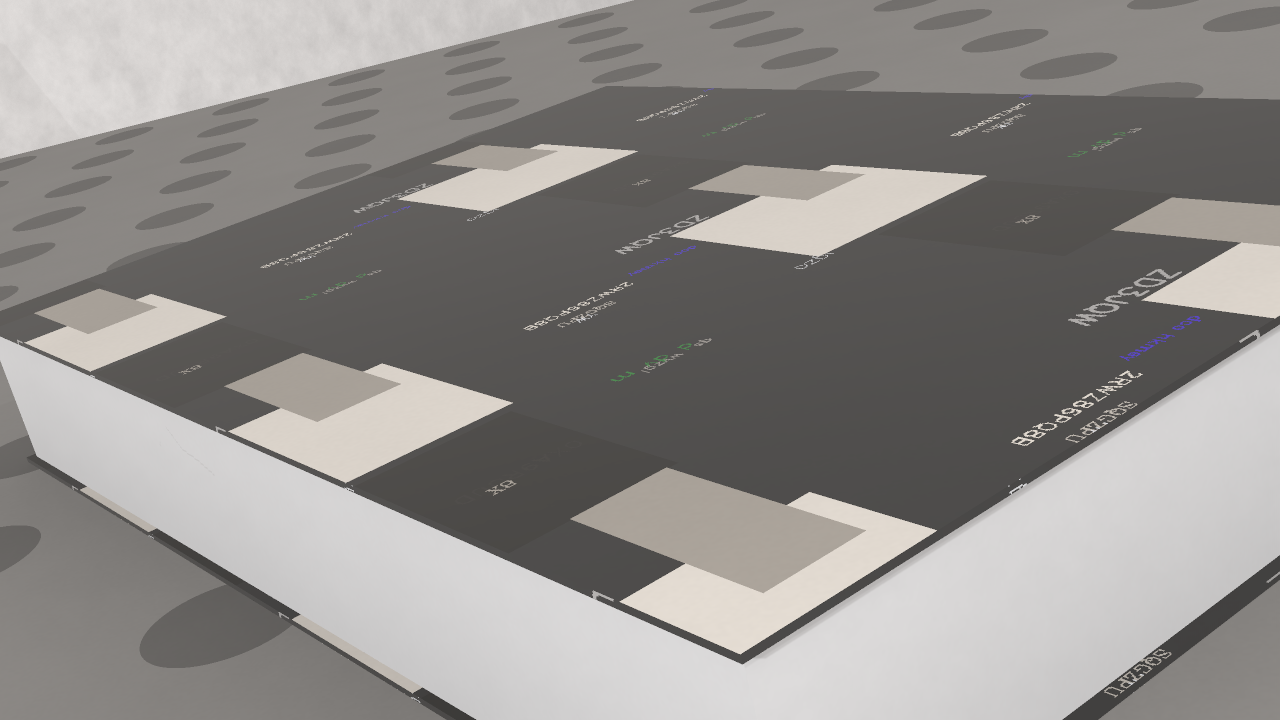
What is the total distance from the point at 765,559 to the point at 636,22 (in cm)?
55.5

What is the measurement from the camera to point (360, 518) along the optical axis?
201 millimetres

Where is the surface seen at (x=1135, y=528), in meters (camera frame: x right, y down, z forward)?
(0.051, 0.017, 0.173)

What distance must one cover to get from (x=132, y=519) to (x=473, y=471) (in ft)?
0.379

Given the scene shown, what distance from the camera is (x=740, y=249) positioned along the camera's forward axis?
24.8cm

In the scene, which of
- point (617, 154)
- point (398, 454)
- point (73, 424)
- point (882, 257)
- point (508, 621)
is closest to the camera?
point (508, 621)

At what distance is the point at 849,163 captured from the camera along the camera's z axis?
28.0cm

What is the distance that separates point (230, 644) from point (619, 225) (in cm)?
9.3

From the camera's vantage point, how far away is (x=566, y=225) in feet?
0.933

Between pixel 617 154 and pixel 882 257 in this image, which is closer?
pixel 882 257

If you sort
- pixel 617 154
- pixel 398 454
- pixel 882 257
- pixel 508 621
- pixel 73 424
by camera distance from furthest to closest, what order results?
1. pixel 617 154
2. pixel 73 424
3. pixel 882 257
4. pixel 398 454
5. pixel 508 621

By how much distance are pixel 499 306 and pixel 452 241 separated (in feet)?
0.152

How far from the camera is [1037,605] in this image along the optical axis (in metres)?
0.165

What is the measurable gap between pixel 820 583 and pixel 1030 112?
0.158m

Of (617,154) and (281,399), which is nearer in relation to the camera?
(281,399)

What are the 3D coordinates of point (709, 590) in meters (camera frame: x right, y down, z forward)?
(0.006, 0.021, 0.151)

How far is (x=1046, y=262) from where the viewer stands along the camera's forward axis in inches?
8.36

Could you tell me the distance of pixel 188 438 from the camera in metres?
0.244

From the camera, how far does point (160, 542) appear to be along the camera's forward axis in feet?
0.895

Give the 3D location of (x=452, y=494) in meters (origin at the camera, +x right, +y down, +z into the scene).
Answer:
(-0.021, 0.015, 0.186)

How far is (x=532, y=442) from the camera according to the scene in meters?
0.195

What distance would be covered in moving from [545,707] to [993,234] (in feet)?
0.306

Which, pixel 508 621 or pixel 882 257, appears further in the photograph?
pixel 882 257
